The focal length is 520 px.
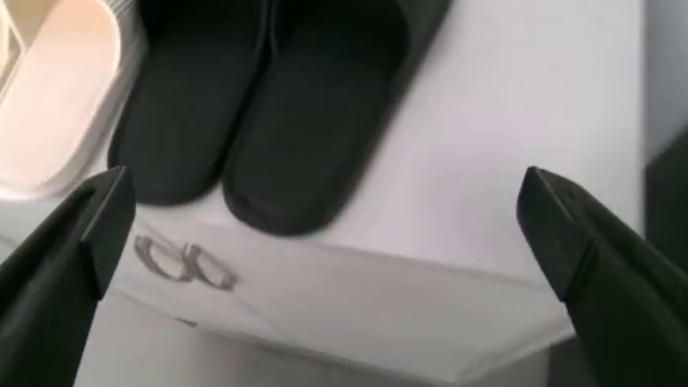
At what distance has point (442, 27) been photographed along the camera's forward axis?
1.269ft

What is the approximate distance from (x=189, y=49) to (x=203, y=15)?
0.03 metres

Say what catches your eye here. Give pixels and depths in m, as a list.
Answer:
- black slippers (283, 54): 0.343 m

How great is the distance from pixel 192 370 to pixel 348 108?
3.209ft

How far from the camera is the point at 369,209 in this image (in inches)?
12.96

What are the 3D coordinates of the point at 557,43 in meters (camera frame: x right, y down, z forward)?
(0.146, -0.104, 0.375)

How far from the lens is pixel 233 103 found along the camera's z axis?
1.104ft

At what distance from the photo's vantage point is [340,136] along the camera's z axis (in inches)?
12.55

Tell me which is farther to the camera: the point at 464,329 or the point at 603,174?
the point at 464,329

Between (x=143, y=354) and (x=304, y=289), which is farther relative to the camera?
(x=143, y=354)

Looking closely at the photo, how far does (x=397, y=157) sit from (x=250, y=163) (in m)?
0.10

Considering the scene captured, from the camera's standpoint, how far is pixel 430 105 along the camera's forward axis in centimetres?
35.8

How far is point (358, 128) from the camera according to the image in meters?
0.32

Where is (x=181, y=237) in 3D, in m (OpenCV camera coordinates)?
(-0.126, 0.034, 0.389)

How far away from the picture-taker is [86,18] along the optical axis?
372 mm

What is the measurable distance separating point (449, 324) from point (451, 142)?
18.0cm

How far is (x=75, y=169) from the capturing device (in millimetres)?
336

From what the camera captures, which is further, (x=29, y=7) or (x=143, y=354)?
(x=143, y=354)
